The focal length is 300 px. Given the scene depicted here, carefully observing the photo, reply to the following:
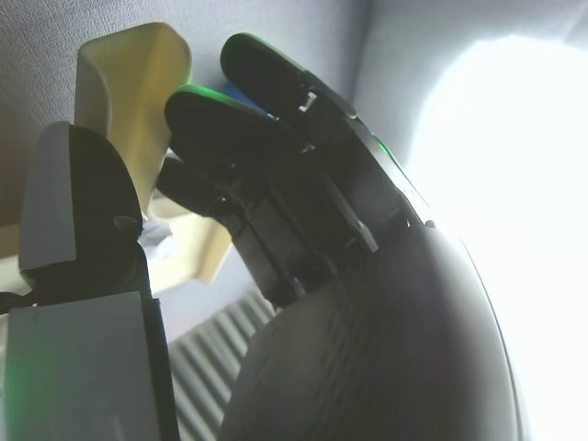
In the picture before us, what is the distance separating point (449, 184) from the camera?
29.1 cm

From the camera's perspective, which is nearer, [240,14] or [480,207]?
[240,14]

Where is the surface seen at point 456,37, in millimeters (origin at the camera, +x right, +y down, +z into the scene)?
(99, -138, 209)

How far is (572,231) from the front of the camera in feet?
0.79

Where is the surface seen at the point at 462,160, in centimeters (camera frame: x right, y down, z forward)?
(13.0, -6.5, 26.6)

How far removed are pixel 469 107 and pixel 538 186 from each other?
82 millimetres

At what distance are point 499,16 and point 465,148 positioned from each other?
0.10 m

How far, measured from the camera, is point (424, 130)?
0.27 meters

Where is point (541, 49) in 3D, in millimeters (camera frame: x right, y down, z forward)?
(136, -112, 178)

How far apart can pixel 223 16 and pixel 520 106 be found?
0.650 feet

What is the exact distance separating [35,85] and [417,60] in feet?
0.79

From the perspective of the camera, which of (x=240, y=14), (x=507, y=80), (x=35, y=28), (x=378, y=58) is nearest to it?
(x=35, y=28)

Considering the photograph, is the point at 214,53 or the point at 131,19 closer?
the point at 131,19

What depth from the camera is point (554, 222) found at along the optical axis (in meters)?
0.25

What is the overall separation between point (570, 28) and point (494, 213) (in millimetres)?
153

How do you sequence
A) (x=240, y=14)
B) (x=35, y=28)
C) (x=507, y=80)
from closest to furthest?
(x=35, y=28), (x=240, y=14), (x=507, y=80)

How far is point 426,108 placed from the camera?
0.844 ft

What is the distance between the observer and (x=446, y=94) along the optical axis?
0.24 m

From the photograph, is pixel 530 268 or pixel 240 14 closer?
pixel 240 14

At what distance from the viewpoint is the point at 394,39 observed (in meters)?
0.24

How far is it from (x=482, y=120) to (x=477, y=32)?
0.202 ft

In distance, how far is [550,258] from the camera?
27.0 cm

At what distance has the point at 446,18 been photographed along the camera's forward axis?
0.675 ft
